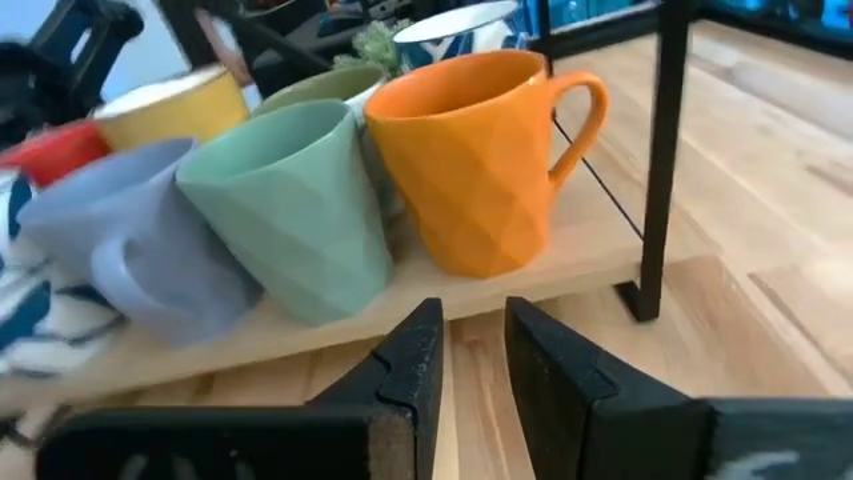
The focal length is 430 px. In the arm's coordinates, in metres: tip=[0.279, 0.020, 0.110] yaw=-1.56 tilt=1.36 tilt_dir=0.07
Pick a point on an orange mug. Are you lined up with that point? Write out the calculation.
Orange mug: pixel (477, 154)
Where the gripper would land if lowered vertically: below the image
Gap right in the image ≈ 0.008 m
Gap up in the image ≈ 0.093 m
Image right, in the arm's axes = (cos(yaw), sin(yaw)) = (cos(-1.56), sin(-1.56)) = (0.011, -1.000)
Image up, in the arm's axes = (-sin(yaw), cos(yaw)) = (1.000, 0.011)
Move = gap right × image right + gap up × image up = 0.008 × (0.011, -1.000) + 0.093 × (1.000, 0.011) = (0.093, -0.007) m
New position = tip + move = (0.279, 0.020) + (0.093, -0.007) = (0.372, 0.013) m
Distance to move = √(0.093² + (-0.007)²) = 0.093 m
Lined up (within 0.02 m)? 0.093 ≥ 0.02, so no
